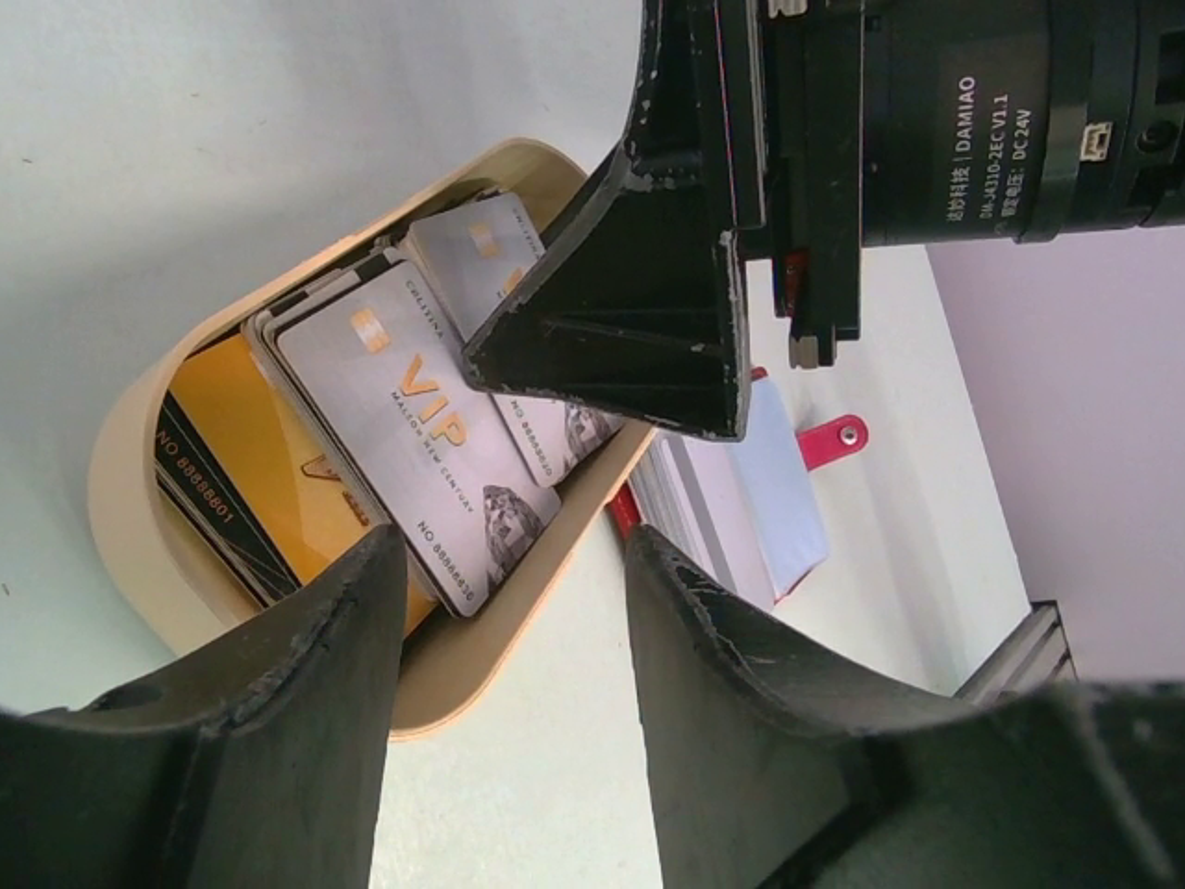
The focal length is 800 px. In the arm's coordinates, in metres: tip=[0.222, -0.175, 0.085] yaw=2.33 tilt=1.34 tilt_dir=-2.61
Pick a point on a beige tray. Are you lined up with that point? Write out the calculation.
Beige tray: at (173, 578)
Going straight down, the gripper lands at: (295, 599)
Offset right in the picture ≈ -0.045 m
Offset up in the picture ≈ -0.007 m, after correcting for the viewing angle (in raw pixels, the point is above the landing spot)
Picture right, in the arm's axes = (cos(yaw), sin(yaw)) = (cos(2.33), sin(2.33)) = (-0.688, 0.725)
Picture up, in the arm's axes = (-sin(yaw), cos(yaw)) = (-0.725, -0.688)
Move = offset right × picture right + offset up × picture up = -0.045 × (-0.688, 0.725) + (-0.007) × (-0.725, -0.688) = (0.036, -0.028) m
New position = tip + move = (0.222, -0.175) + (0.036, -0.028) = (0.258, -0.203) m
Length of the move = √(0.036² + (-0.028)²) = 0.046 m
Lined up (within 0.02 m)? 0.046 ≥ 0.02, so no
